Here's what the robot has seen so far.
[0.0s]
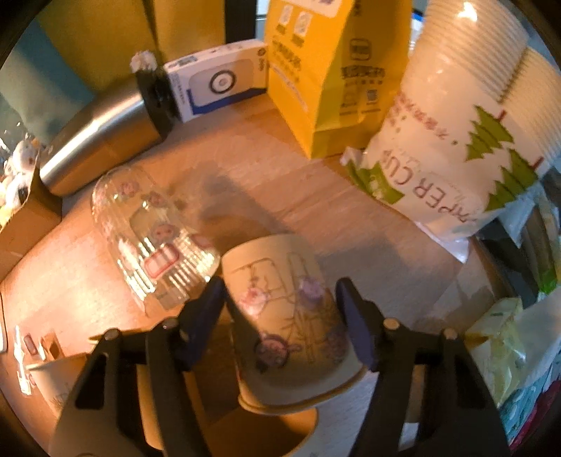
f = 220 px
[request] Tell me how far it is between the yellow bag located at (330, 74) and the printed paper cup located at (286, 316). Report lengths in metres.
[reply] approx. 0.155 metres
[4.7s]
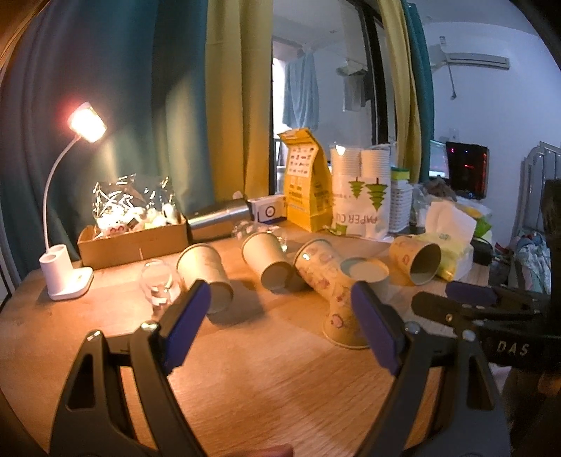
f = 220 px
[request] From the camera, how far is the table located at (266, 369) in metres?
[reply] approx. 0.178 metres
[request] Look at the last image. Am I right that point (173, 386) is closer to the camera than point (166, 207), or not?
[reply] yes
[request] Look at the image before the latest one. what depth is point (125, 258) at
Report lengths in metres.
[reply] approx. 0.099 metres
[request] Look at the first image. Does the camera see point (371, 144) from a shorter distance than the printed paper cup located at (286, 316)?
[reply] no
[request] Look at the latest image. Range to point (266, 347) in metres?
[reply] approx. 0.207 metres
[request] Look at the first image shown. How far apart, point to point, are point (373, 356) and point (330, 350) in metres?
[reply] approx. 0.027 metres
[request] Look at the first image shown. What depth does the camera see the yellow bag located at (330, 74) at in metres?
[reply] approx. 0.120 metres
